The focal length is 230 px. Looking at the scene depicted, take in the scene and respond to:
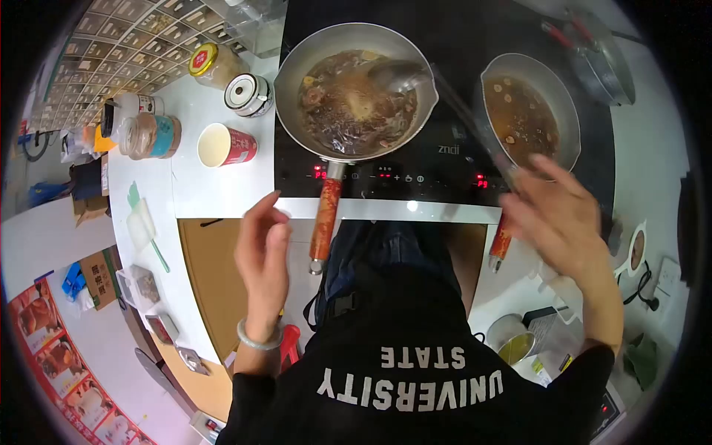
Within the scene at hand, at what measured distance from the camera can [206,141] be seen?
344 mm

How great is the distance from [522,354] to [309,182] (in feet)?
2.375

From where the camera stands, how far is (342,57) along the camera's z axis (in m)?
0.303

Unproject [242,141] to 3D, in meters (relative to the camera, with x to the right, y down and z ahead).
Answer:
(-0.211, -0.176, 0.389)

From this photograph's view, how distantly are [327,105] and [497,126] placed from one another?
0.298m

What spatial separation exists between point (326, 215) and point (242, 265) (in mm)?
126

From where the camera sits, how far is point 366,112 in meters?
0.329

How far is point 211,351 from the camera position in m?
0.665

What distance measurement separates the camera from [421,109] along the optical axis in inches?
12.26

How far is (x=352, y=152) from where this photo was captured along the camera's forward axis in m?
0.347

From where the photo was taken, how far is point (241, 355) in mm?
285

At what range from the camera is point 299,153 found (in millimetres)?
374

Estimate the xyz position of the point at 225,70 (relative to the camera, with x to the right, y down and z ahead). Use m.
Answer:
(-0.263, -0.338, 0.337)

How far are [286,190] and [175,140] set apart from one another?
16.60 inches

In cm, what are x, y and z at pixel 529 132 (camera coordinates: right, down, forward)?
(33.3, -18.2, 29.3)

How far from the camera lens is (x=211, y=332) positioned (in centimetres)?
68.0
